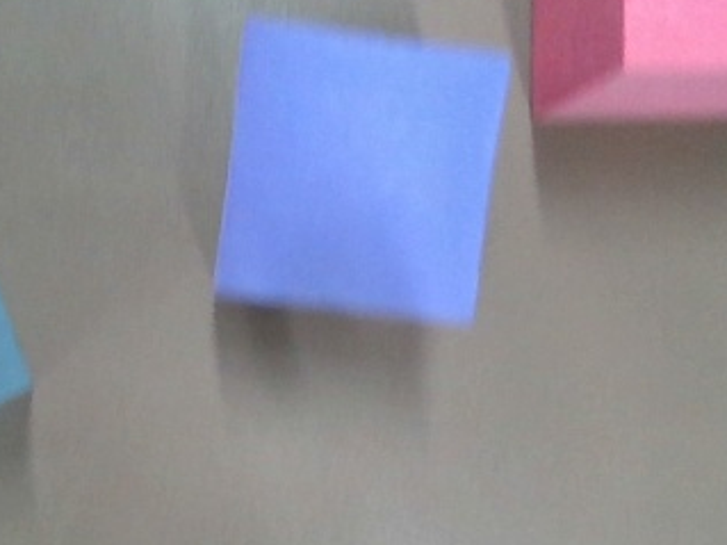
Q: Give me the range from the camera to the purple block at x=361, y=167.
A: The camera sees the purple block at x=361, y=167 at a depth of 20.2 cm.
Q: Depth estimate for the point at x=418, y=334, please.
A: The distance from the camera to the point at x=418, y=334 is 26.4 cm.
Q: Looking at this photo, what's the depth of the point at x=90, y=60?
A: The point at x=90, y=60 lies at roughly 25.1 cm from the camera.
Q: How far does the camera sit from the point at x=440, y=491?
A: The point at x=440, y=491 lies at roughly 26.5 cm from the camera.
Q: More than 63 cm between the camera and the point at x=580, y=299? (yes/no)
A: no
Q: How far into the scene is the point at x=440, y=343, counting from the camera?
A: The point at x=440, y=343 appears at a camera distance of 26.5 cm.
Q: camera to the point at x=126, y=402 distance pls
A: Seen from the camera, the point at x=126, y=402 lies at a depth of 25.1 cm.
